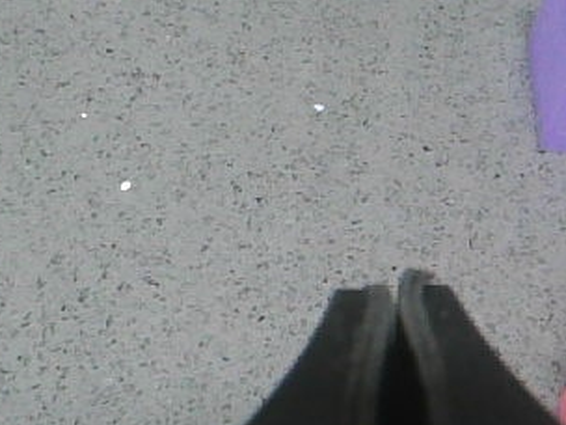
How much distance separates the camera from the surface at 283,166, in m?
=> 0.370
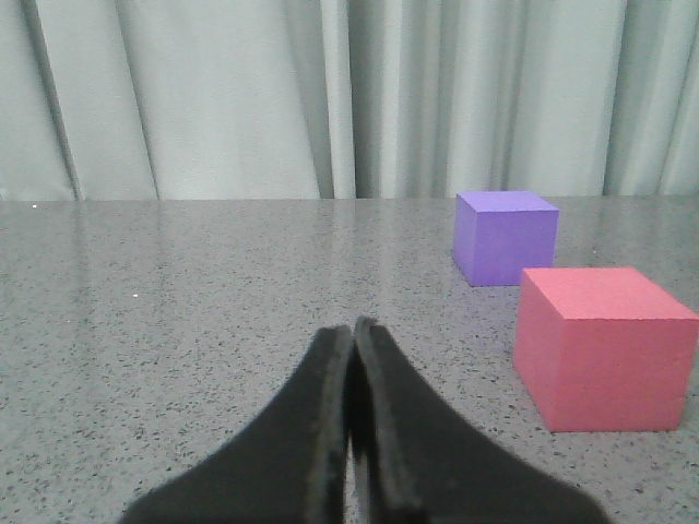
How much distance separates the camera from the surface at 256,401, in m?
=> 0.273
